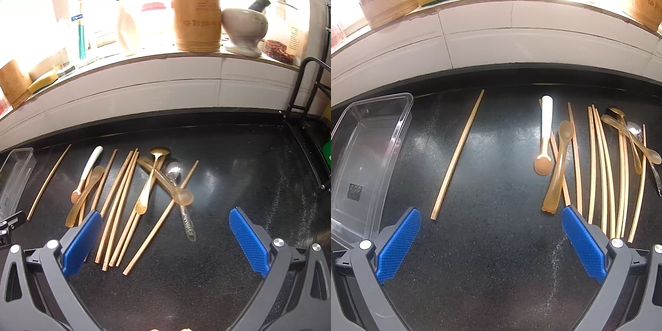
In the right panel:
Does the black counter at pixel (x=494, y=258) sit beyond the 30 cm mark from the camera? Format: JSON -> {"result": false}
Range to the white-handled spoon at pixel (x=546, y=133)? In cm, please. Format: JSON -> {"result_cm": 25}
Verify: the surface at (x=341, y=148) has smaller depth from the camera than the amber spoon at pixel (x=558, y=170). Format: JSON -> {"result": false}
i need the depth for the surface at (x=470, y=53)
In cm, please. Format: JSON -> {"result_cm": 26}
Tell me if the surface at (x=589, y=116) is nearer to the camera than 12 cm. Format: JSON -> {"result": false}
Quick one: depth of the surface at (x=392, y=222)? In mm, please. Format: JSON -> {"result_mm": 215}
